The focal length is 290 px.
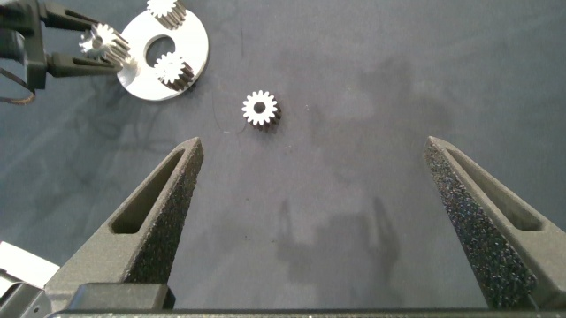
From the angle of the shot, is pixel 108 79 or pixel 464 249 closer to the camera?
pixel 464 249

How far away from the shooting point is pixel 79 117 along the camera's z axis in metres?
0.407

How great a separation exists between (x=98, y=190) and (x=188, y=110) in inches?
6.38

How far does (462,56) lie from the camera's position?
0.325m

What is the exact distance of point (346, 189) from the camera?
1.063ft

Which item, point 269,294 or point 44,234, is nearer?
point 269,294

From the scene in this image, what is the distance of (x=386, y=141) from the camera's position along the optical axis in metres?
0.325

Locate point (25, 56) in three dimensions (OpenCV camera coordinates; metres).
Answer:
(-0.259, -0.102, 0.283)

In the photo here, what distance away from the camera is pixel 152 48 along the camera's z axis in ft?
1.309

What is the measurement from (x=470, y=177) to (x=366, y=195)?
223 mm

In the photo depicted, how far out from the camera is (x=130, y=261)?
0.230ft

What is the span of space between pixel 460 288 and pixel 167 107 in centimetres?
40.1

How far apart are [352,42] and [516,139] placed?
0.685 ft

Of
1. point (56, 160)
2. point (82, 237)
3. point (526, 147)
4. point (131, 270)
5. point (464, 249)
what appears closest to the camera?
point (131, 270)

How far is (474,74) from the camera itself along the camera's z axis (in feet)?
1.048

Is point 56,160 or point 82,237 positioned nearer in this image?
point 82,237

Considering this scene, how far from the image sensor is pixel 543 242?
0.073m

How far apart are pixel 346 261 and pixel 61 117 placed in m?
0.439

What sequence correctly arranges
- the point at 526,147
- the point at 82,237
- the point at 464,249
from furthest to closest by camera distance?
1. the point at 82,237
2. the point at 526,147
3. the point at 464,249

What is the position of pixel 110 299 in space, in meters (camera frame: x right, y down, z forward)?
(-0.038, 0.030, 0.062)

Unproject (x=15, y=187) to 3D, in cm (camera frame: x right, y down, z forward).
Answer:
(-38.7, 4.0, 40.7)

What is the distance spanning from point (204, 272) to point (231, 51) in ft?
0.919

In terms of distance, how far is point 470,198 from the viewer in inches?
3.60
